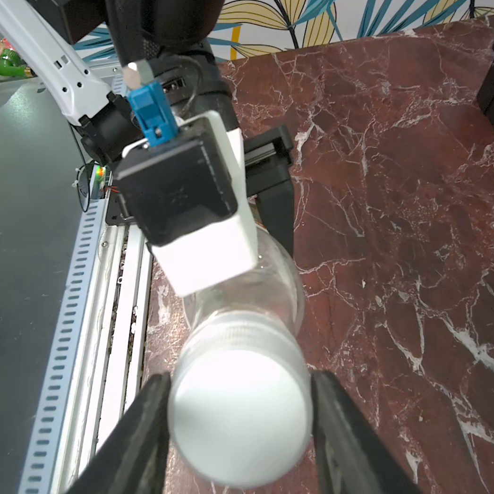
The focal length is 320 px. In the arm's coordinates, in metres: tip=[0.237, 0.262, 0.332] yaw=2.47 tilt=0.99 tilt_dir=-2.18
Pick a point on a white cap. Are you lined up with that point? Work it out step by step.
White cap: pixel (237, 422)
Going straight down, the gripper lands at: (243, 387)
Offset right in the picture ≈ 0.000 m
Offset up in the picture ≈ -0.008 m
Picture right, in the arm's axes = (cos(yaw), sin(yaw)) = (cos(2.47), sin(2.47)) = (-0.783, 0.622)
Picture up, in the arm's axes = (-sin(yaw), cos(yaw)) = (-0.622, -0.783)
Move = offset right * picture right + offset up * picture up = 0.000 * (-0.783, 0.622) + (-0.008) * (-0.622, -0.783) = (0.005, 0.006) m
Target = tip + move = (0.237, 0.262) + (0.005, 0.006) = (0.242, 0.268) m
Length of the move = sqrt(0.005^2 + 0.006^2) = 0.008 m
Lined up (within 0.02 m)? 0.008 < 0.02, so yes
